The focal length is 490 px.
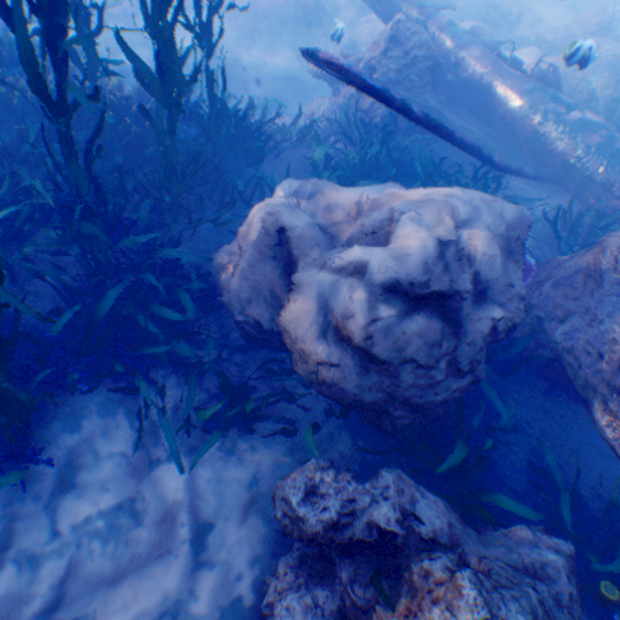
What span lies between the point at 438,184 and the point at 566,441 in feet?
16.5

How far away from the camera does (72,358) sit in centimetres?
546

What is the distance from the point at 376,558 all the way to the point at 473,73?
10241 mm

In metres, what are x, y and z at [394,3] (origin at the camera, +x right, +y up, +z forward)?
(2.30, 8.31, 12.14)

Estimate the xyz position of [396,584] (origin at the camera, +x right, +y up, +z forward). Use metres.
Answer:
(0.62, -1.92, 3.72)

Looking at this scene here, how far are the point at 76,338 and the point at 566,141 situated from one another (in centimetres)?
903

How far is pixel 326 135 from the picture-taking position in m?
9.45

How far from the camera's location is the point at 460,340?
4564 mm

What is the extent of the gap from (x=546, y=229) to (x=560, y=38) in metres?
12.7

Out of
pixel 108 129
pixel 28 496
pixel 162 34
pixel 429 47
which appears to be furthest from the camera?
pixel 429 47

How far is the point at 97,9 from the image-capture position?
586 cm

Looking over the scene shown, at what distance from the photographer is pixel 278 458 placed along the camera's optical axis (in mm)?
5255

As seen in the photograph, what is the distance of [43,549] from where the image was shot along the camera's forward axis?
455 cm

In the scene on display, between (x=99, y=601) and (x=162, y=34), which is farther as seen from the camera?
(x=162, y=34)

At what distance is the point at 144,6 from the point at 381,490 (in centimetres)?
545

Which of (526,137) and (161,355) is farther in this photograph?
(526,137)

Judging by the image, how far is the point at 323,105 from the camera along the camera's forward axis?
36.1 ft

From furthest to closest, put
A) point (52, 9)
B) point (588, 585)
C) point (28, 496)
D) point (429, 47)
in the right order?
point (429, 47)
point (28, 496)
point (588, 585)
point (52, 9)

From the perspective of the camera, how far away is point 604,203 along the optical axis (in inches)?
339

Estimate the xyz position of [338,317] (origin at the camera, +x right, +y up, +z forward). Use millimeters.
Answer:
(247, -42, 4137)

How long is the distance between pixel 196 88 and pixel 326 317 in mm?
16518

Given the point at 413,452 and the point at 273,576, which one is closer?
the point at 273,576

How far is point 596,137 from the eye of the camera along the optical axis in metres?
8.69
